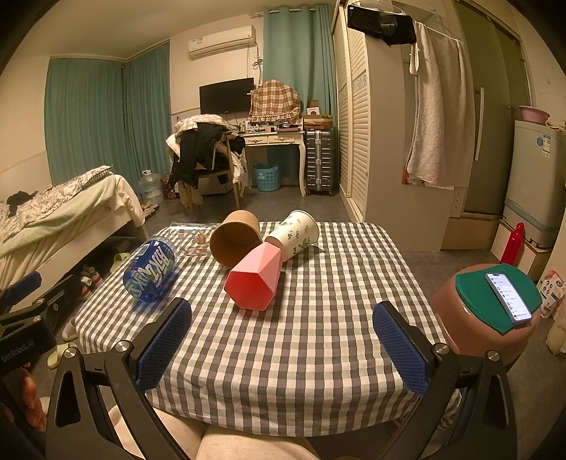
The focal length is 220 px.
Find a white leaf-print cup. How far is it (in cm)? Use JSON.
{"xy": [294, 234], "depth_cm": 36.3}
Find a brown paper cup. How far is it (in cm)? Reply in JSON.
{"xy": [235, 239], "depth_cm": 38.4}
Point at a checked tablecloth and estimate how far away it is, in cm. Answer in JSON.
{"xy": [301, 336], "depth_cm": 23.8}
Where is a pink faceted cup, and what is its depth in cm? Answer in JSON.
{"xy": [255, 280], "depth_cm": 25.9}
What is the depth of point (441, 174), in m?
0.956
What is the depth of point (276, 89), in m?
2.106
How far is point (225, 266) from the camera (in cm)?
36.5
